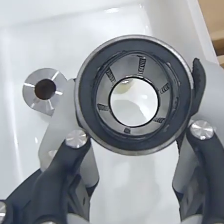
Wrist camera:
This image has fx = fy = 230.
Q1. What's the distance to the small flanged bush at pixel <40, 90> from the camera position (inches)? Number only.
A1. 8.3

Q2. Estimate depth: the surface at <99, 6>. Use inches. Number only.
A2. 10.5

Q3. Quick check: how far is the small flanged bush at pixel <40, 90> from the surface at <37, 133> (inches)? Number only.
A3. 2.4

